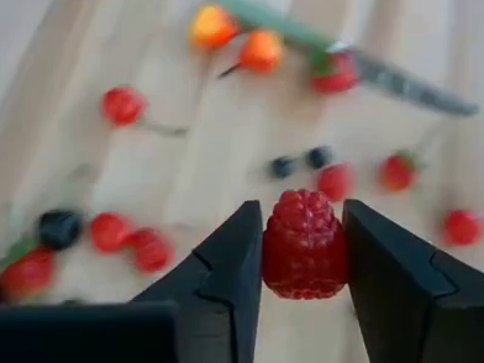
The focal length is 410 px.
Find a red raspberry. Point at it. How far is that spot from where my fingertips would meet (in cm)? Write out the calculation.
Where the fingertips would meet: pixel (310, 224), depth ≈ 10.9 cm
Red raspberry: pixel (304, 242), depth ≈ 9.6 cm
Forward = object depth − fingertip depth = 9.6 − 10.9 = -1.3 cm
Right of the fingertips ≈ -0.3 cm
Down from the fingertips ≈ 0.2 cm
Total distance = √(forward² + right² + down²) = √((-1.3)² + (-0.3)² + 0.2²) = 1.3 cm
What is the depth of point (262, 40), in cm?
27.8
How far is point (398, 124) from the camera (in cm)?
30.2
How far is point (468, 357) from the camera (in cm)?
5.3
